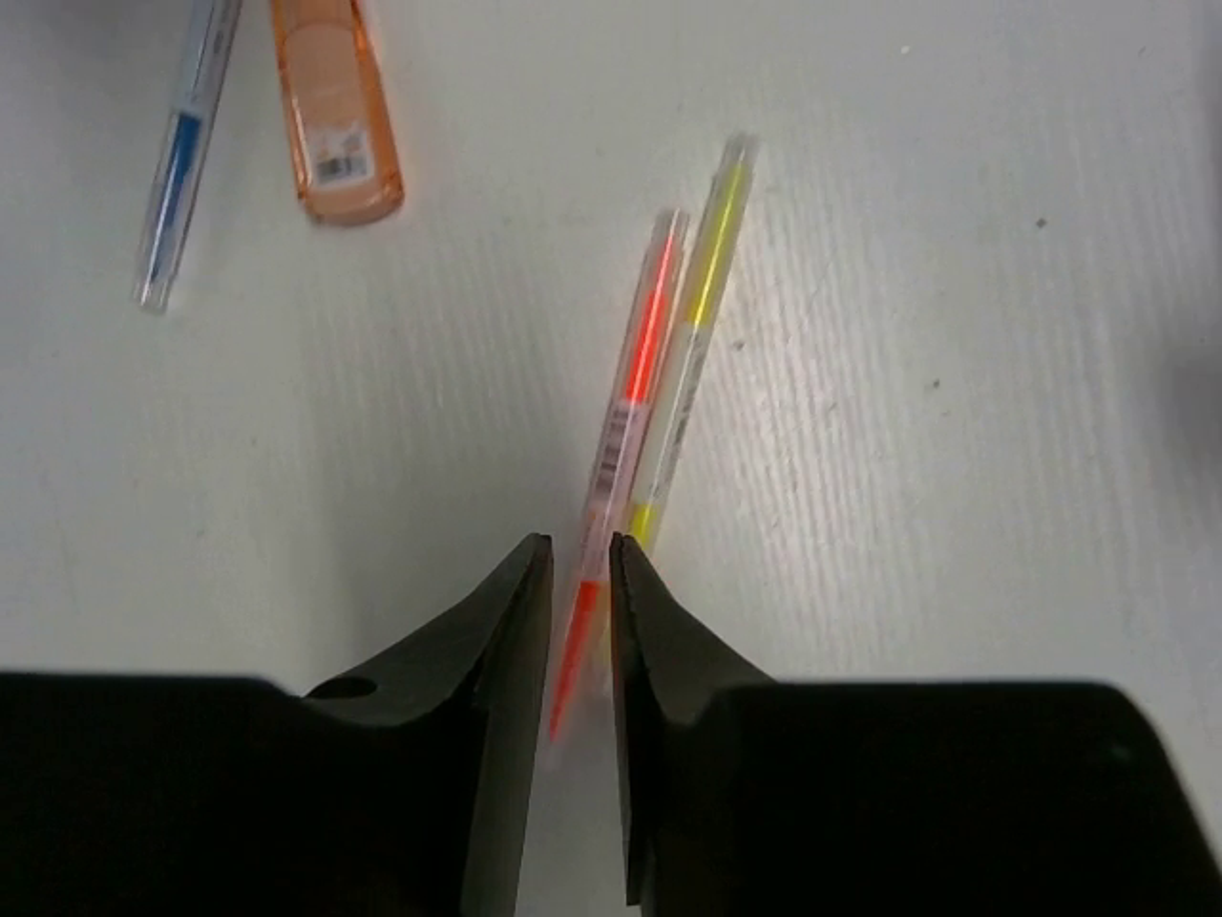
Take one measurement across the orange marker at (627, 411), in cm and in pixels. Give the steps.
Real span ~ 14.8 cm
Edge pixels: (551, 740), (675, 211)
Span in the image = sqrt((675 - 551)**2 + (740 - 211)**2) = 543 px
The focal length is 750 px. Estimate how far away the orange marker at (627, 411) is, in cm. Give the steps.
Depth = focal length * real span / span in the image = 750 * 14.8 / 543 = 20.4 cm
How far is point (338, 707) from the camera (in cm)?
6.7
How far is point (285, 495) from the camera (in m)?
0.208
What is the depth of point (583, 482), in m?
0.204
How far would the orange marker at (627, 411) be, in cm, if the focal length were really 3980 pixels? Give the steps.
Depth = focal length * real span / span in the image = 3980 * 14.8 / 543 = 108.5 cm
